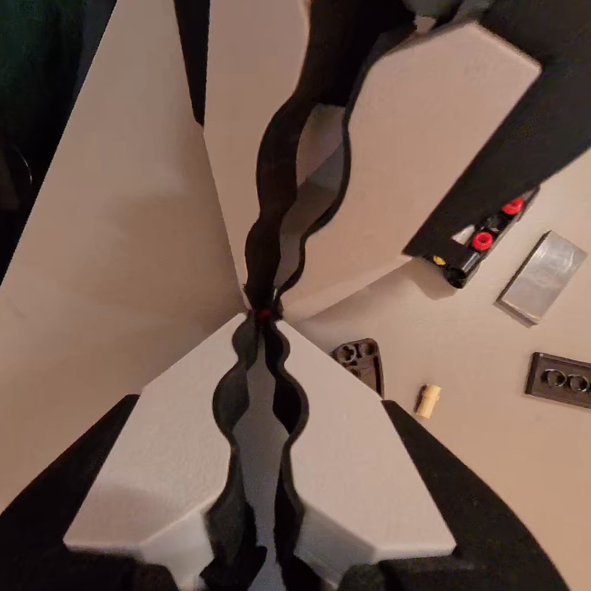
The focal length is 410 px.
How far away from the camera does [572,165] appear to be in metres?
0.172

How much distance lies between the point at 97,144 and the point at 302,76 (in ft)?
0.376

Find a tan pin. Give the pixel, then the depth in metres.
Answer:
(427, 399), 0.147 metres

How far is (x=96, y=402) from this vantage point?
0.147 meters

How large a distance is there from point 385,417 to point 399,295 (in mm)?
79

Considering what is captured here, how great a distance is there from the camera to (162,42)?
17.9 centimetres

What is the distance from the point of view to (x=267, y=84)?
9.4cm

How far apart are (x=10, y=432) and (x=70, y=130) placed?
4.86 inches

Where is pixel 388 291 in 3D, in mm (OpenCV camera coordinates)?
(34, 0, 160)

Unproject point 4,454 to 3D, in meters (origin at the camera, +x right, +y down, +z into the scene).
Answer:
(-0.113, 0.062, 0.141)

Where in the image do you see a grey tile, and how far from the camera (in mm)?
[542, 277], 160 mm

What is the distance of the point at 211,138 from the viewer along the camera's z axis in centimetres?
11.0

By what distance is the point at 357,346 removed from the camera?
0.148 m

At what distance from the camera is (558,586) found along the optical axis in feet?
0.185

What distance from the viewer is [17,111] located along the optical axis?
17.4 centimetres
